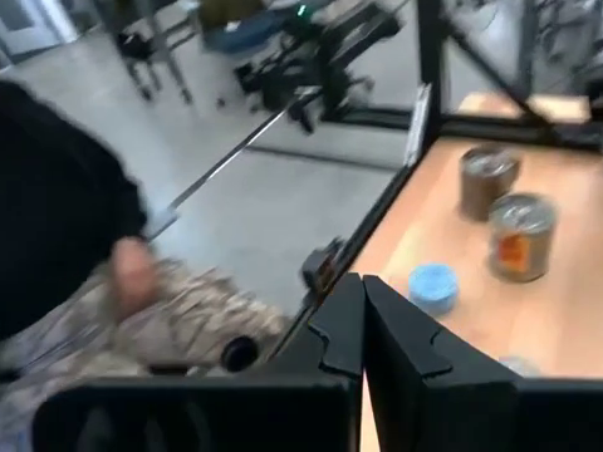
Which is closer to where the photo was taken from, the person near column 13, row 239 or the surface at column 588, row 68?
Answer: The surface at column 588, row 68 is nearer.
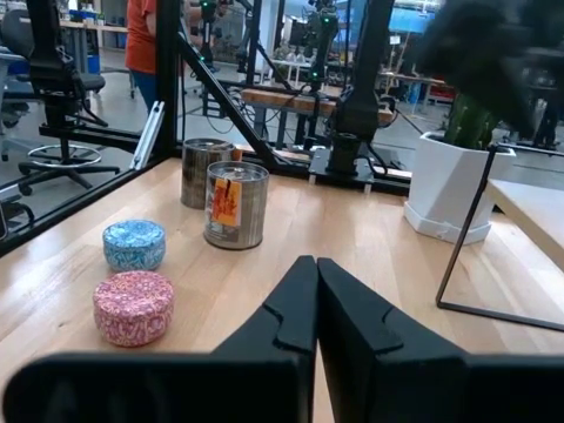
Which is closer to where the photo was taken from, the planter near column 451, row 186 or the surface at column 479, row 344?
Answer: The surface at column 479, row 344 is nearer.
